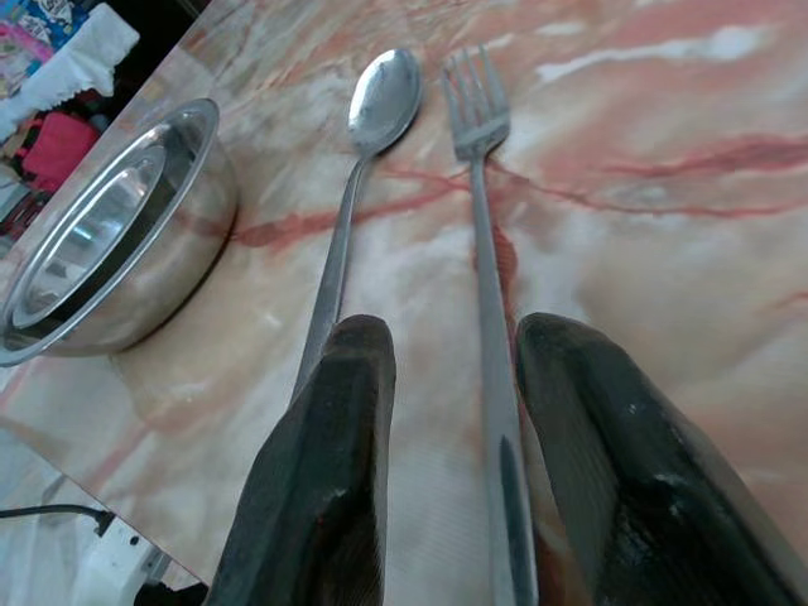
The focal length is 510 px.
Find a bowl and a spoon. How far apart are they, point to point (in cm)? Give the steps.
Bowl: at (102, 303), depth ~ 21.6 cm
Spoon: at (385, 101), depth ~ 22.5 cm
Difference in the image plane ~ 15.0 cm
Depth difference = 22.5 - 21.6 = 0.9 cm
Straight-line distance = sqrt(difference in the image plane**2 + depth difference**2) = sqrt(15.0**2 + 0.9**2) = 15.0 cm
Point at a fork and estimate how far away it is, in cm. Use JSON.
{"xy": [477, 106], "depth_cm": 20.3}
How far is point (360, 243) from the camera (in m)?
0.197
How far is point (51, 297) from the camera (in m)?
0.298
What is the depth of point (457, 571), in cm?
10.6
